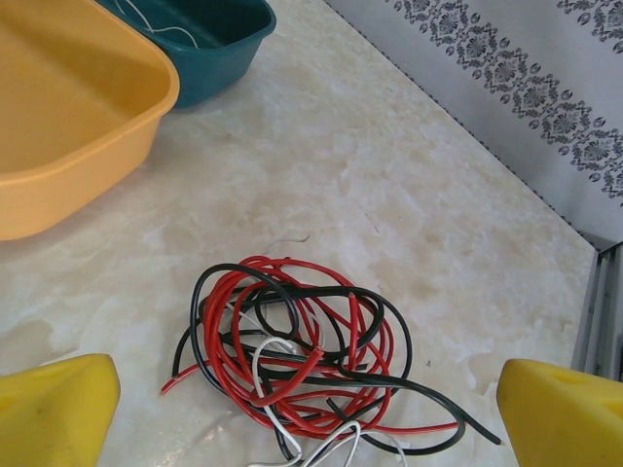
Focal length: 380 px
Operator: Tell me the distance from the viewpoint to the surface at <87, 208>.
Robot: About 23.7cm from the camera.
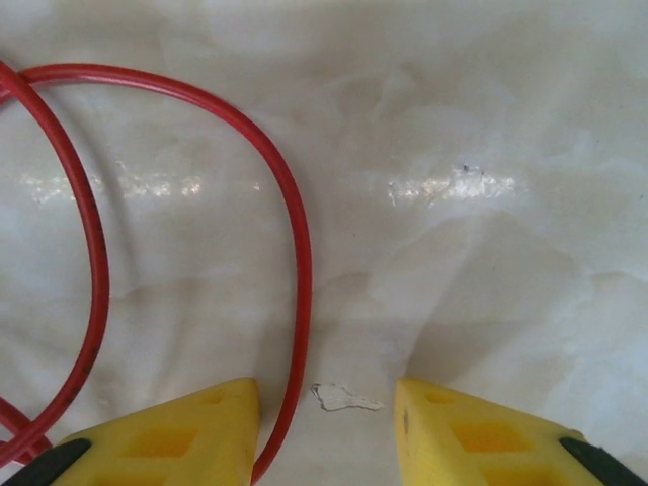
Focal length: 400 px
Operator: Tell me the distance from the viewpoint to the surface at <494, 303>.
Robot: About 9.0cm from the camera.
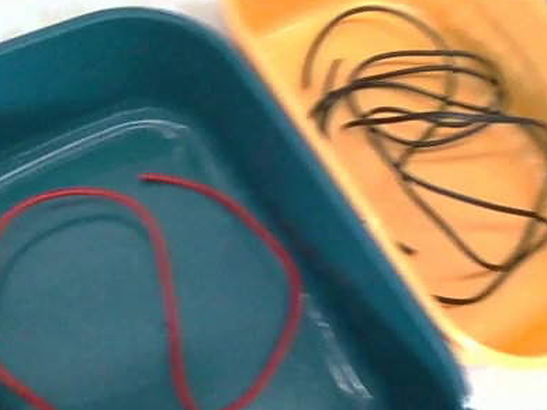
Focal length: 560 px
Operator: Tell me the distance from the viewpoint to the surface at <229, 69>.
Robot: About 24.7cm from the camera.
